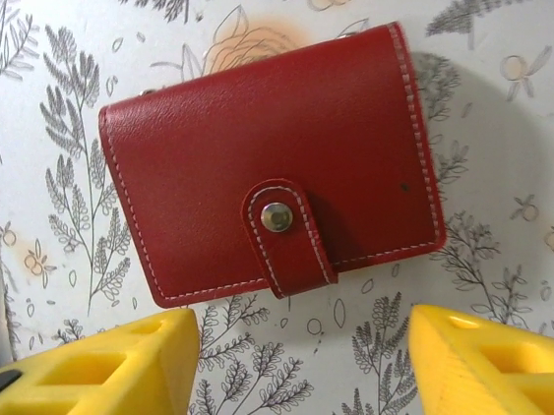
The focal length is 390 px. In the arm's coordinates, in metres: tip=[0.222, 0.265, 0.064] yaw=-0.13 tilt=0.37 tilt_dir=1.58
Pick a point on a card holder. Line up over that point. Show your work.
Card holder: pixel (267, 154)
Going straight down, the gripper lands at: (307, 280)
Error right in the picture ≈ -0.013 m
Error up in the picture ≈ 0.042 m
Picture right, in the arm's axes = (cos(yaw), sin(yaw)) = (cos(-0.13), sin(-0.13)) = (0.992, -0.130)
Picture up, in the arm's axes = (-sin(yaw), cos(yaw)) = (0.130, 0.992)
Move = error right × picture right + error up × picture up = -0.013 × (0.992, -0.130) + 0.042 × (0.130, 0.992) = (-0.007, 0.043) m
Target = tip + move = (0.222, 0.265) + (-0.007, 0.043) = (0.215, 0.308) m
Length of the move = √((-0.007)² + 0.043²) = 0.044 m
Lined up before moving (within 0.02 m)? 0.044 ≥ 0.02, so no
